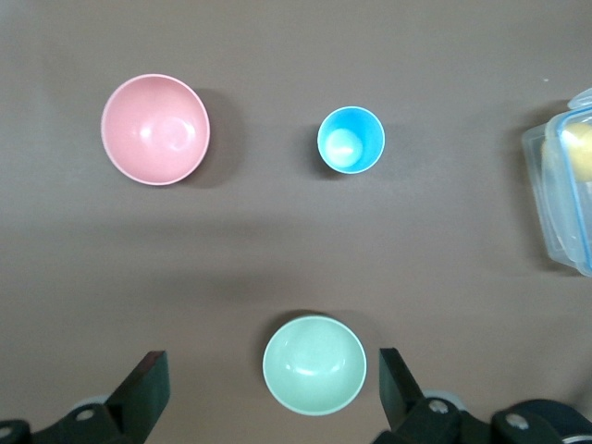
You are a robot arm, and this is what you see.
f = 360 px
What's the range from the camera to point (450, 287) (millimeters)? 502 millimeters.
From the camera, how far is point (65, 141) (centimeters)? 49.2 centimeters.
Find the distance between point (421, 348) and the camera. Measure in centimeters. 51.2 centimeters.
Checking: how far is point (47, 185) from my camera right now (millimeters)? 498 millimeters.
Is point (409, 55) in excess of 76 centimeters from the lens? No.
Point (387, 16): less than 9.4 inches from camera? No.
